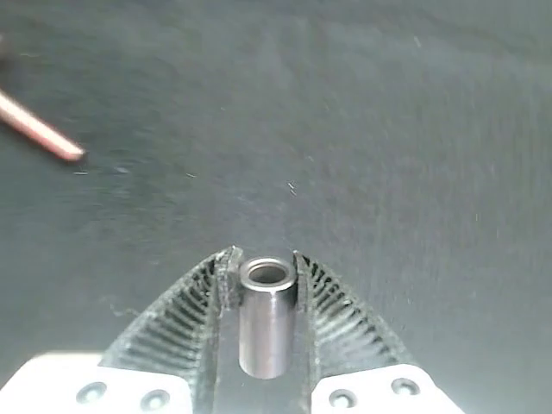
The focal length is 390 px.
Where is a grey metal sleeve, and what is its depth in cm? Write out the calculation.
Position in the image: (266, 315)
Opposite edges: (266, 379), (269, 258)
Size in pixels = √((269 − 266)² + (379 − 258)²) = 121 px
True size ≈ 3.9 cm
Distance from the camera = focal length × true size ÷ size in pixels = 390 × 3.9 ÷ 121 = 12.6 cm
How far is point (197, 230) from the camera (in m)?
0.231
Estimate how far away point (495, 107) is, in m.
0.285
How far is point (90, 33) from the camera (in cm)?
21.5
